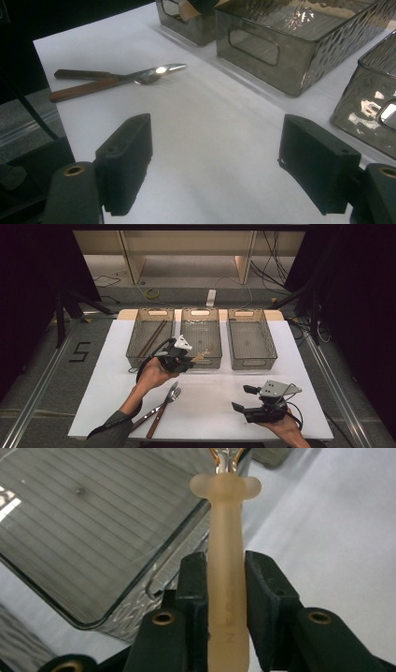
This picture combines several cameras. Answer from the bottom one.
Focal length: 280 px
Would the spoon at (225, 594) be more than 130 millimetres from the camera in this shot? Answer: No
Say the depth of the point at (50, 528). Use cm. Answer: 23.8 centimetres
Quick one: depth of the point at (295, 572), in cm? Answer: 21.3 centimetres
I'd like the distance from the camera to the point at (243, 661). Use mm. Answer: 88 millimetres
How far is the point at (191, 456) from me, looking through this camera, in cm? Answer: 23.4 centimetres
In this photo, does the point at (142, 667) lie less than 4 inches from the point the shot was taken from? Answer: Yes
